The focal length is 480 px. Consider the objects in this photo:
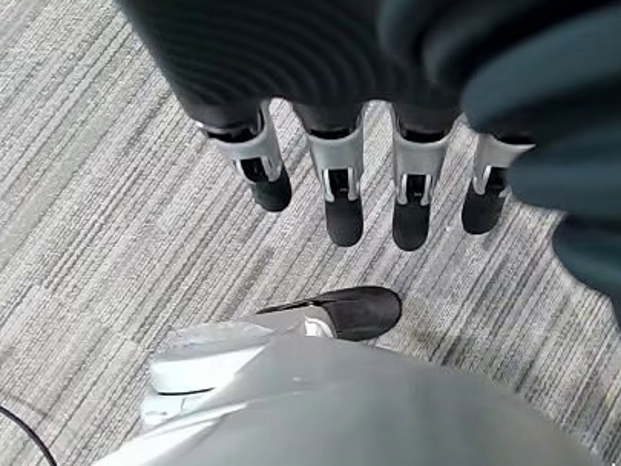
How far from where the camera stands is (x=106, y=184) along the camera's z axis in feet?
1.798

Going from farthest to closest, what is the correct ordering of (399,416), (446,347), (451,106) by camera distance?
(446,347) > (399,416) > (451,106)

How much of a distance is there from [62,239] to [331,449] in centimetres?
49.8

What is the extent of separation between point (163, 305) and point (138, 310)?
0.97 inches

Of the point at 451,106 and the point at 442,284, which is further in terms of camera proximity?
the point at 442,284

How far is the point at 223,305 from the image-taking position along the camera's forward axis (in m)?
0.513

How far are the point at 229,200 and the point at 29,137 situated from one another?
0.212 metres

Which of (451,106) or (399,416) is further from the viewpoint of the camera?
(399,416)

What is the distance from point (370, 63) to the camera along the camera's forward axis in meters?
0.076

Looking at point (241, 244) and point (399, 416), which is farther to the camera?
point (241, 244)

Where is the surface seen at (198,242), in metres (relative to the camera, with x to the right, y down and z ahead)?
(-0.115, 0.013, 0.527)

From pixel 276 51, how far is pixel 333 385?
0.119 m

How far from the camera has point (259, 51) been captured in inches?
3.15

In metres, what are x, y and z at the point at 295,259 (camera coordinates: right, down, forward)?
(-0.016, 0.029, 0.516)

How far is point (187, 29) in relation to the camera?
7.6cm

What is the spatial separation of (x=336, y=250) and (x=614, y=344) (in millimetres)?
327

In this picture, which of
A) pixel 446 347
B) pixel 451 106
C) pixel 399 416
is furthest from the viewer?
pixel 446 347

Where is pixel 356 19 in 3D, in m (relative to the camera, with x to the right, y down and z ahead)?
(0.006, -0.027, 0.065)

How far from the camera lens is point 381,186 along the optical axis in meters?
0.526

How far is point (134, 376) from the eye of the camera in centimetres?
50.7

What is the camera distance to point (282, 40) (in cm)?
7.6

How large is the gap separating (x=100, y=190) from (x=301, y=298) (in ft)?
0.765

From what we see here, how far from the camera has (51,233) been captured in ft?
1.785
